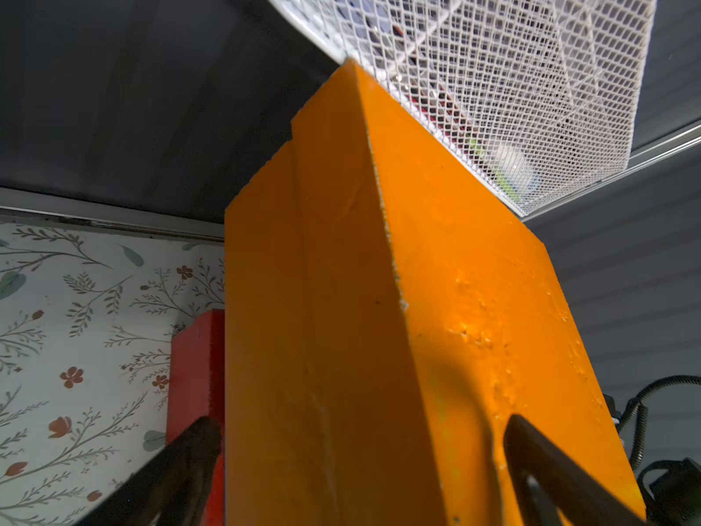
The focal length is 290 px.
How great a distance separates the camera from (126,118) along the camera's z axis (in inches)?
10.79

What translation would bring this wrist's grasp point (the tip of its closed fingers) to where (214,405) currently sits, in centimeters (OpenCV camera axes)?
(-11.8, 6.2, 15.7)

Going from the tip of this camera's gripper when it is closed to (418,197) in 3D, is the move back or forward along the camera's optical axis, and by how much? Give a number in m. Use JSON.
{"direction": "forward", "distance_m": 0.017}

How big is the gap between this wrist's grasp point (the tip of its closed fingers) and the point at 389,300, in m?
0.042

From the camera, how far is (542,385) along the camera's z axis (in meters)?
0.140

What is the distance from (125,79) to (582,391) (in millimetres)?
398

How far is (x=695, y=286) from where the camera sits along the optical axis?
0.528 meters

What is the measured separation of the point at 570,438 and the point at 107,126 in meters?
0.411

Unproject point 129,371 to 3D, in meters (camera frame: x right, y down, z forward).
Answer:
(-0.232, 0.108, 0.317)

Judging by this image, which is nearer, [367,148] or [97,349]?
[367,148]

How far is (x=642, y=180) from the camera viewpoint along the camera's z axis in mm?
585

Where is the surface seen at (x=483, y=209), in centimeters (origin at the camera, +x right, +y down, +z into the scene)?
(7.1, -2.7, 15.5)

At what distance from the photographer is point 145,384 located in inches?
12.73

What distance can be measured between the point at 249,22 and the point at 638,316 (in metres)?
0.793

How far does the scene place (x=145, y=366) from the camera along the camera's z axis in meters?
0.329

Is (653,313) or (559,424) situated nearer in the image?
(559,424)

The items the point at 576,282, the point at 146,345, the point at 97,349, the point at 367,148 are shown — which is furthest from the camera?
the point at 576,282

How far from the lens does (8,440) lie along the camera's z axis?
0.813 feet

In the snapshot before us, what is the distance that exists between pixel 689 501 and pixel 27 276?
2.429 feet

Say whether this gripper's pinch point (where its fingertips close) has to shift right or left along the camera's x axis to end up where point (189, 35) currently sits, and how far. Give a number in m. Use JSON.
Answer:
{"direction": "left", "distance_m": 0.122}

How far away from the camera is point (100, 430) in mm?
287

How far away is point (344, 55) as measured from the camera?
0.116 m

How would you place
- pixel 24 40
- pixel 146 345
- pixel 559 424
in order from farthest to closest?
pixel 146 345, pixel 24 40, pixel 559 424

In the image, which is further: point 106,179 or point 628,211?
point 628,211

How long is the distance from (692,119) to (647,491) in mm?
598

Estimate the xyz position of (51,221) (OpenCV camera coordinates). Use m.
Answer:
(-0.316, -0.041, 0.321)

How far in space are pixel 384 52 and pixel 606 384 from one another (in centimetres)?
78.2
